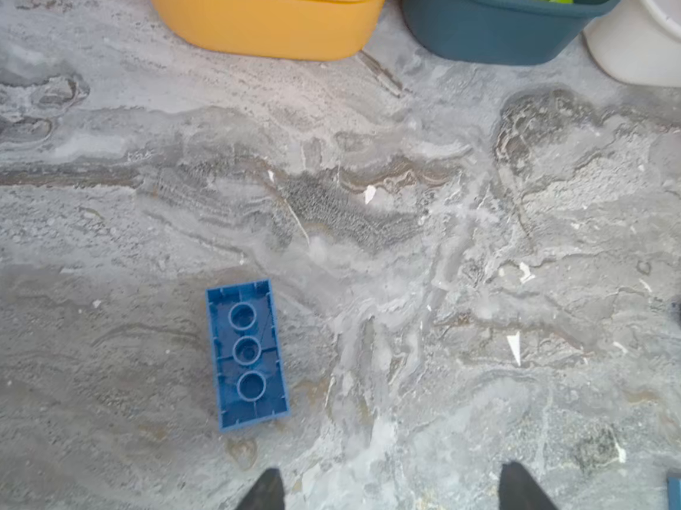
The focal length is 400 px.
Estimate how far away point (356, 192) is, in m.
0.255
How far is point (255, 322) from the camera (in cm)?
19.6
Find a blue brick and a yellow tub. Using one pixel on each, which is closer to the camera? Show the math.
Blue brick: at (240, 306), depth ≈ 19.7 cm
Yellow tub: at (232, 12), depth ≈ 22.0 cm
Compare the depths: 19.7 < 22.0
Answer: blue brick
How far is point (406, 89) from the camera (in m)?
0.289
